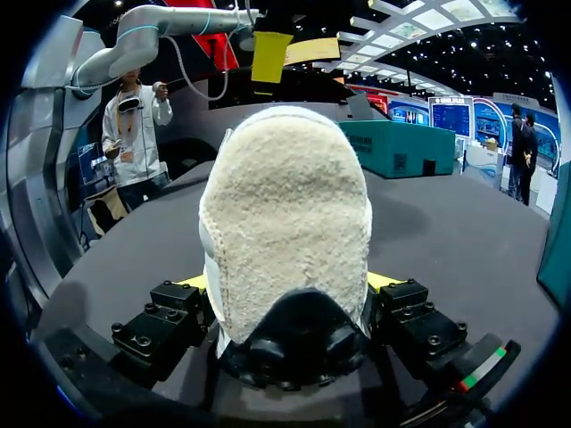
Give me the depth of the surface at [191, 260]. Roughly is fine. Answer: 180mm
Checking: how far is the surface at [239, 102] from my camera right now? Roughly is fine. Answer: 2253mm
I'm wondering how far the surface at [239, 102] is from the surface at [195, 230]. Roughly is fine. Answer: 2528mm
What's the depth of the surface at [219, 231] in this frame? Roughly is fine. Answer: 49mm
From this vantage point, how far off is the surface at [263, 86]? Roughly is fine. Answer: 187mm
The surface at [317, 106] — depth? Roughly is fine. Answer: 2362mm
